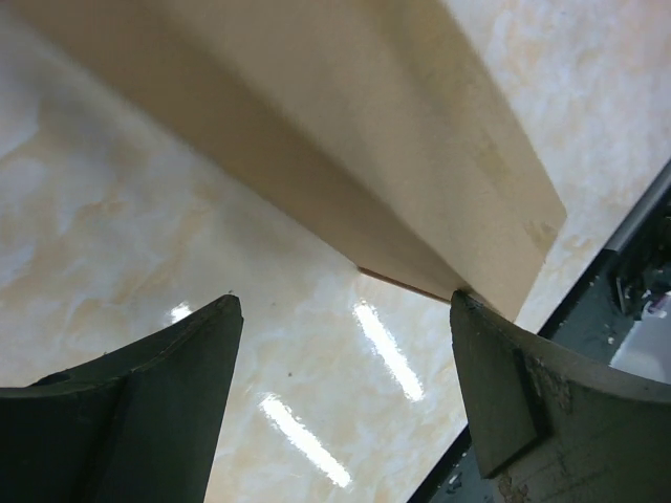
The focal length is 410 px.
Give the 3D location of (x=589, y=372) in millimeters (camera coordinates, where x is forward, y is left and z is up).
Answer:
(79, -48, -23)

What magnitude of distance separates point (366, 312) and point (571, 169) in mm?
222

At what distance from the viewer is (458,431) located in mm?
311

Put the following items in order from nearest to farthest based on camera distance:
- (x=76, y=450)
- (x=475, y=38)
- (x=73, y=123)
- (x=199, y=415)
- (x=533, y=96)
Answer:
(x=76, y=450) → (x=199, y=415) → (x=73, y=123) → (x=475, y=38) → (x=533, y=96)

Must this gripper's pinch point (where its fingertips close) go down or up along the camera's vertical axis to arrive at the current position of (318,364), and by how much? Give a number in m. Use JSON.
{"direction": "down", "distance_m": 0.041}

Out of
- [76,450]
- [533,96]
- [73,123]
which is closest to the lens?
[76,450]

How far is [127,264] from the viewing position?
158 mm

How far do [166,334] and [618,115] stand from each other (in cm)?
40.6

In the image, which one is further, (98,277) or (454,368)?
(454,368)

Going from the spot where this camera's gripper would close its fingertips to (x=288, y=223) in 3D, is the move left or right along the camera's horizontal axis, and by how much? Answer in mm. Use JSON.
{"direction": "left", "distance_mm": 26}

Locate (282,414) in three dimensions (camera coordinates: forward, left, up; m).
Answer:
(0.214, 0.031, -0.085)

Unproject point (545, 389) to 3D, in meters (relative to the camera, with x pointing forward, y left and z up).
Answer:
(0.077, -0.039, -0.026)

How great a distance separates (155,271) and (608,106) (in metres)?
0.374

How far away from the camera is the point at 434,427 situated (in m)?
0.292

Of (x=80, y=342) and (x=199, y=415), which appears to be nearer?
(x=199, y=415)

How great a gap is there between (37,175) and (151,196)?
36mm

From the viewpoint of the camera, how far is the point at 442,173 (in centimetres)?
11.8

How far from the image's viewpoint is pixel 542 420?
78mm

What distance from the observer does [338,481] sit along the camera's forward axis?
0.248 meters

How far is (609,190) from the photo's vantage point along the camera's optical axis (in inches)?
14.69

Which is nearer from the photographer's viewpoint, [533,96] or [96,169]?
[96,169]

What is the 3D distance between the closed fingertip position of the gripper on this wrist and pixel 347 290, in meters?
0.073

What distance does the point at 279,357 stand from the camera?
20.6 centimetres

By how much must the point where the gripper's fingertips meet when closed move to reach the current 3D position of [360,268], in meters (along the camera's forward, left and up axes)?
(0.072, -0.009, 0.010)

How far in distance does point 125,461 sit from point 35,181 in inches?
4.31

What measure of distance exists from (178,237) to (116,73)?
63 millimetres

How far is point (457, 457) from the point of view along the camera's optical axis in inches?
12.52
